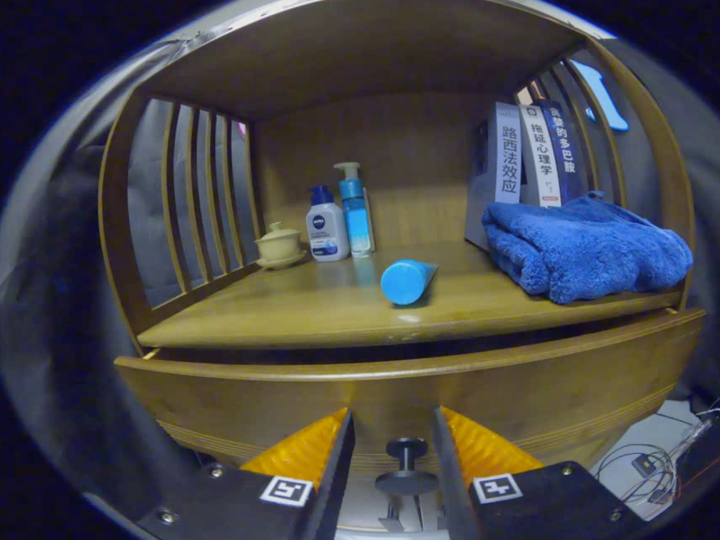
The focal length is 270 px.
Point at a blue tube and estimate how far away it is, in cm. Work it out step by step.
Location: (406, 280)
Edge pixels: (380, 277), (429, 288)
Apparent size = √((429 − 380)² + (288 − 277)²) = 50 px
Physical size ≈ 3.5 cm
Distance = focal length × physical size / apparent size = 270 × 3.5 / 50 = 18.9 cm
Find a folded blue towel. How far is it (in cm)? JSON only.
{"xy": [582, 251], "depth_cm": 14.8}
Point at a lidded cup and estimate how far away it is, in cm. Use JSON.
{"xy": [280, 244], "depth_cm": 40.1}
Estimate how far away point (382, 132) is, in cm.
40.2
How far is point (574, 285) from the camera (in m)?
0.151
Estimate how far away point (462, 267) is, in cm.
29.1
